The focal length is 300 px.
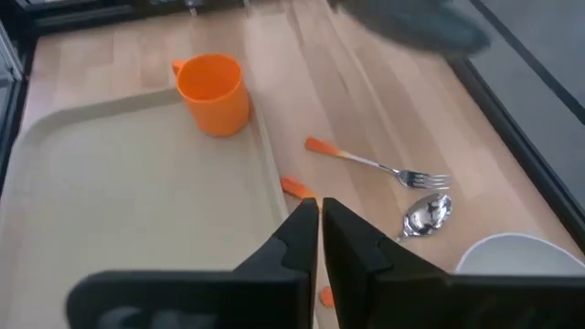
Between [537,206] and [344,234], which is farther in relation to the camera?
[537,206]

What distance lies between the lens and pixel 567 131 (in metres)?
1.42

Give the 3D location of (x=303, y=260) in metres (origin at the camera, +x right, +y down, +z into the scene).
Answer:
(0.002, 0.021, 0.064)

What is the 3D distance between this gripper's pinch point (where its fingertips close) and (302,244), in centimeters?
3.9

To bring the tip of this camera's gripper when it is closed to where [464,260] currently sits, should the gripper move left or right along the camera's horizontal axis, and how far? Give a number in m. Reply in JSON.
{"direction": "right", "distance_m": 0.164}

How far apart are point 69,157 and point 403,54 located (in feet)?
1.86

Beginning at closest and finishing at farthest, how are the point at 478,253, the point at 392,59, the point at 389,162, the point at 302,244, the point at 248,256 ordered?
the point at 302,244 < the point at 478,253 < the point at 248,256 < the point at 389,162 < the point at 392,59

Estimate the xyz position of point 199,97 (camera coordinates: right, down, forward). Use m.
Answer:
(-0.135, -0.097, 0.430)

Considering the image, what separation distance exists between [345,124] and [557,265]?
0.29m

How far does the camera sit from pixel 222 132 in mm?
429

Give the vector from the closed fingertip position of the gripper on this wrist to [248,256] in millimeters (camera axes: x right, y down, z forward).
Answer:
(-65, 95, 254)

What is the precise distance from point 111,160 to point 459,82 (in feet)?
1.84

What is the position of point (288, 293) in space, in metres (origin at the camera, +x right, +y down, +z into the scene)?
(0.000, 0.015, 0.035)

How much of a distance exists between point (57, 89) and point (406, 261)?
62.6 cm

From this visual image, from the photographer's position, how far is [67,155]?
43.4 cm

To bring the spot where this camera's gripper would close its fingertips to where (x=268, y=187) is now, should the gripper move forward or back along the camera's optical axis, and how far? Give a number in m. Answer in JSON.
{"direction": "forward", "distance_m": 0.296}

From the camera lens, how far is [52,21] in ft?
1.81

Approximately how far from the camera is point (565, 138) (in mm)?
1397

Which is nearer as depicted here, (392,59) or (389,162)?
(389,162)

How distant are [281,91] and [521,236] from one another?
0.37 metres

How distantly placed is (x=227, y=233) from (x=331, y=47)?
0.37 metres

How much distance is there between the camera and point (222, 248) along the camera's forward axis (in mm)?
368

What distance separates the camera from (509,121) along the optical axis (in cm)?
43.8

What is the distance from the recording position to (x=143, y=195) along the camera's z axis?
1.324 ft

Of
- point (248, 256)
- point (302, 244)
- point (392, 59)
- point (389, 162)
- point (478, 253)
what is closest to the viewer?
point (302, 244)

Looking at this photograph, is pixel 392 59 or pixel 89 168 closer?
pixel 89 168

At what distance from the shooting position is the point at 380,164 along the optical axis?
1.390ft
